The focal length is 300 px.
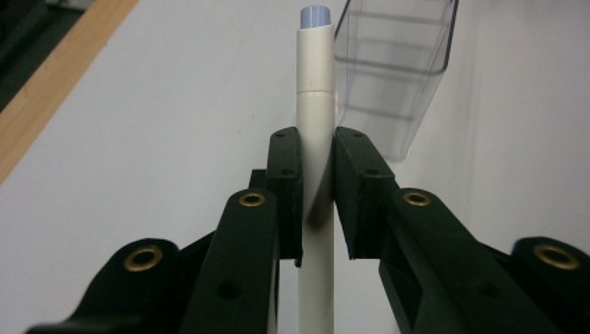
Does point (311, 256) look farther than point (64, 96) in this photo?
No

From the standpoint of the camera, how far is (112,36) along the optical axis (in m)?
0.36

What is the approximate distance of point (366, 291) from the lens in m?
0.21

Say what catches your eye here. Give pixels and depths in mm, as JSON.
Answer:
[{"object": "box", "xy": [395, 74], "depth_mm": 159}, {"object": "pen", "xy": [315, 110], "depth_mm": 94}]

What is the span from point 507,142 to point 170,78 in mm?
319

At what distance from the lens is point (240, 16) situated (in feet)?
1.13

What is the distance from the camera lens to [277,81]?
29.6 cm

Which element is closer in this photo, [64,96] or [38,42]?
[64,96]

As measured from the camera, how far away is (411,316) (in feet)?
0.22

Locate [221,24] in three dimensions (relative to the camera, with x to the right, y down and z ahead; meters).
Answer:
(-0.083, -0.163, 0.343)

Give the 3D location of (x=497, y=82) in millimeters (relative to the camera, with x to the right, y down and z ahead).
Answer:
(177, -74, 262)

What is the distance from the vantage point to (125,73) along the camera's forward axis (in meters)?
0.33

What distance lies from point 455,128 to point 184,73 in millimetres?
268

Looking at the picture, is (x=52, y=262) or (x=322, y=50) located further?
(x=52, y=262)

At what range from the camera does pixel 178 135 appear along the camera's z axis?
28.5 cm

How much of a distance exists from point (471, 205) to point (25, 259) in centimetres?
36.3

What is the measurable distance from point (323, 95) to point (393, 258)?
5.1cm

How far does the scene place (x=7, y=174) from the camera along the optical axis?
0.30 m
